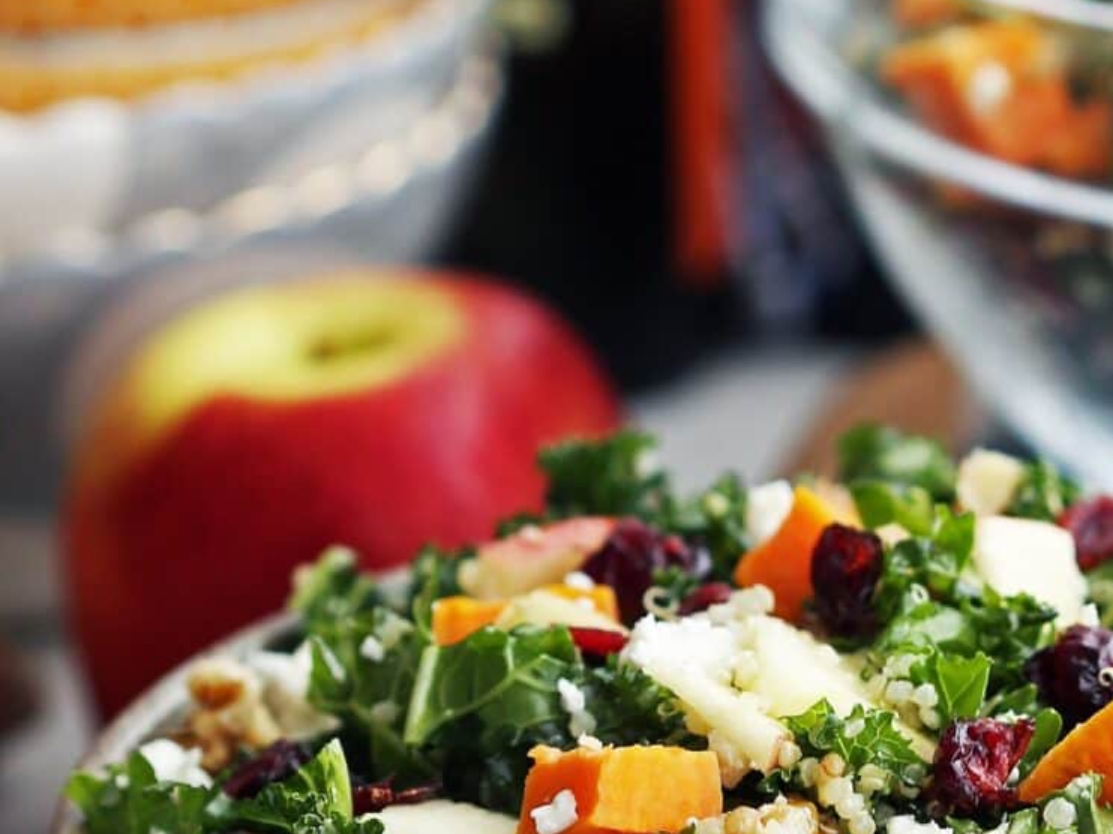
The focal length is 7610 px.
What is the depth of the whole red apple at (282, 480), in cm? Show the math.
Edges: (67, 624), (601, 367)
Physical span ≈ 9.9 cm
Apparent span = √((601 - 67)² + (624 - 367)²) = 593 px
Distance from the camera = focal length · physical span / apparent span = 7610 · 9.9 / 593 = 127.0 cm
